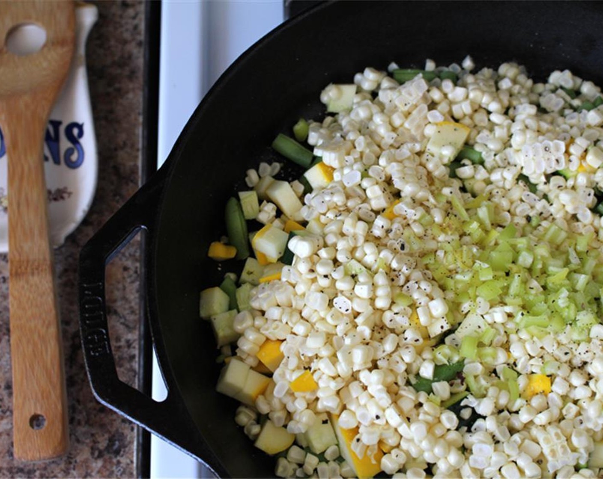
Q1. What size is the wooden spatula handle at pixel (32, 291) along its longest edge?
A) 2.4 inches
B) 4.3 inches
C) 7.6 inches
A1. C

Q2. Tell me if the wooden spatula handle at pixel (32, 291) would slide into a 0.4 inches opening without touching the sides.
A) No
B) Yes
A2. A

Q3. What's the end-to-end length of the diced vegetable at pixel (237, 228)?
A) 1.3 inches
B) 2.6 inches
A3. A

